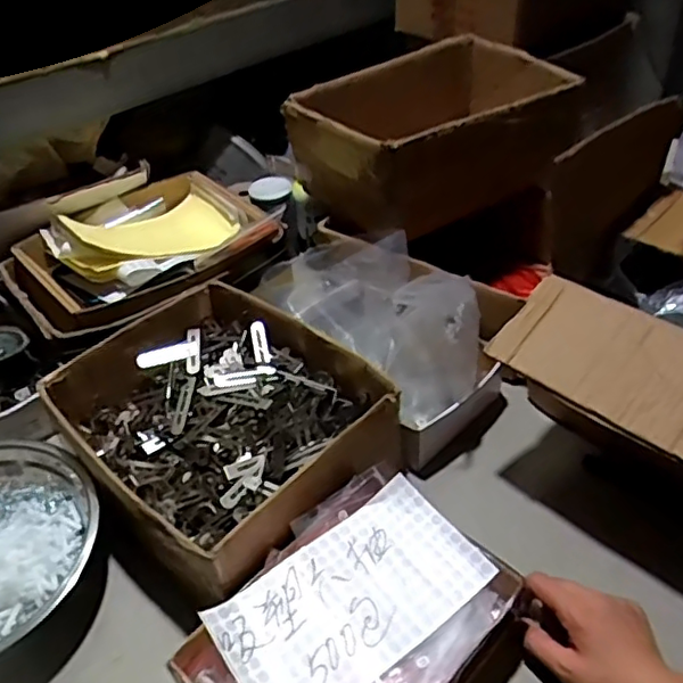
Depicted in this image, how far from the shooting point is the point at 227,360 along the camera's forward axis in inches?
30.47

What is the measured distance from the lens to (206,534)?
2.156ft

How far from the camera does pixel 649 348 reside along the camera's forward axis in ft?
1.919

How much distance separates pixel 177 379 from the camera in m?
0.773

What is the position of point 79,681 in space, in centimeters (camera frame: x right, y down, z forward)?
(-22.8, 29.5, 58.6)

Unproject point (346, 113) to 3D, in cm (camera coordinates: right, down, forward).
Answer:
(0.7, -31.0, 91.5)

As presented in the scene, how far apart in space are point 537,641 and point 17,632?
1.490ft

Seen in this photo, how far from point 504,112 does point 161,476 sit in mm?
572

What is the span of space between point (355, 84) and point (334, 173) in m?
0.138

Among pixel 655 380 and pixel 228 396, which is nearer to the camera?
pixel 655 380

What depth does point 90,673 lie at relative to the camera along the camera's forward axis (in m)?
0.590

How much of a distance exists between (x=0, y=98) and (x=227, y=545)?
639 mm

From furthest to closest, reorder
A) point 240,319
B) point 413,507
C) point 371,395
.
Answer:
point 240,319
point 371,395
point 413,507

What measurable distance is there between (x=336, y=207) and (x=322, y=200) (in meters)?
0.028

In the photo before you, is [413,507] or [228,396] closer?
[413,507]

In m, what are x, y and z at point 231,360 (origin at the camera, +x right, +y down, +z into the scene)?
(-0.126, 0.022, 0.773)

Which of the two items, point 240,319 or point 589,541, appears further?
point 240,319

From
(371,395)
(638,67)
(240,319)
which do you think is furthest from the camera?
(638,67)

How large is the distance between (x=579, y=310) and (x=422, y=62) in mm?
481

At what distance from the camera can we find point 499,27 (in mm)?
912

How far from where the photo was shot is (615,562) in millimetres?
641

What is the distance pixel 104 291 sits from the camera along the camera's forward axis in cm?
86.1

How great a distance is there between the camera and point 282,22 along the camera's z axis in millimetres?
1033
